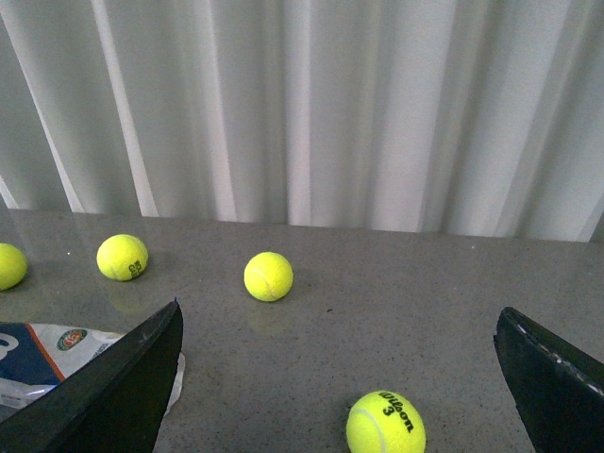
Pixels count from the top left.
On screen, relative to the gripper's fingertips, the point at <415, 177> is higher.
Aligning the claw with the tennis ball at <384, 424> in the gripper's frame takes 5.9 cm right and 22.2 cm down.
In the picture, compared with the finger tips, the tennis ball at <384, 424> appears lower.
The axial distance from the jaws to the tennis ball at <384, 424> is 11.1 cm.
